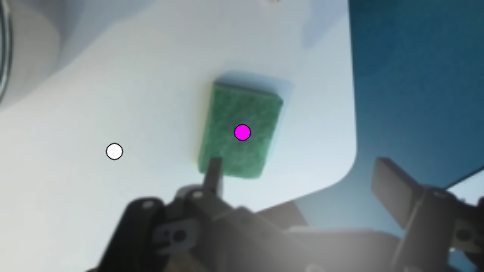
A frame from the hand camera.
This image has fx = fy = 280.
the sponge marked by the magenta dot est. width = 6.2 centimeters
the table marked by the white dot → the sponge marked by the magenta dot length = 11.7 centimeters
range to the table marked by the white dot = 25.1 centimeters
